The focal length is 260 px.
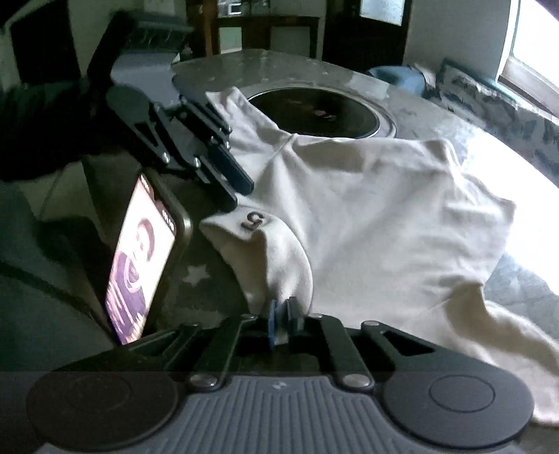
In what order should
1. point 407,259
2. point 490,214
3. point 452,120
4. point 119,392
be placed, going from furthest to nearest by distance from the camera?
1. point 452,120
2. point 490,214
3. point 407,259
4. point 119,392

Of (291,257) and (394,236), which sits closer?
(291,257)

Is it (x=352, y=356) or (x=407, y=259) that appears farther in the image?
(x=407, y=259)

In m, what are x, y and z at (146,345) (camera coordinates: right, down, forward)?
(-0.044, 0.034, 0.073)

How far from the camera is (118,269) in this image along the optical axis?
17.0cm

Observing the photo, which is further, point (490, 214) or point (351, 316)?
point (490, 214)

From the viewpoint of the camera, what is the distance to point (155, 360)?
63 mm

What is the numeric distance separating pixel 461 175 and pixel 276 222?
274 mm

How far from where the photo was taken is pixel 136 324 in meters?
0.152

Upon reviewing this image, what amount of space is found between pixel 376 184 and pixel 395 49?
7.652 feet

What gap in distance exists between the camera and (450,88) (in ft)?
4.021

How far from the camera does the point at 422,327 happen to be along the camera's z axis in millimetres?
159

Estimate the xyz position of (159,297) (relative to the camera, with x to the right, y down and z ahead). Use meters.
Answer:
(-0.075, 0.034, 0.145)

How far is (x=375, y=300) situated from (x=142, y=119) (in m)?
0.220

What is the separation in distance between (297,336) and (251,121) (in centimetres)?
33.6

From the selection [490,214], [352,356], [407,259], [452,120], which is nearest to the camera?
[352,356]

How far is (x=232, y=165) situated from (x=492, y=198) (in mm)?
345

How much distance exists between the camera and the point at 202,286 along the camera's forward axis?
0.189 m

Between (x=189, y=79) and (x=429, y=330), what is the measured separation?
701 mm

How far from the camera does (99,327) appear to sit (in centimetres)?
16.7

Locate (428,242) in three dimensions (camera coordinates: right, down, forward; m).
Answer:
(0.131, 0.000, 0.202)

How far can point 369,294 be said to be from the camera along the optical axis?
176 millimetres

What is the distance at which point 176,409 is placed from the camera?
4.4 centimetres
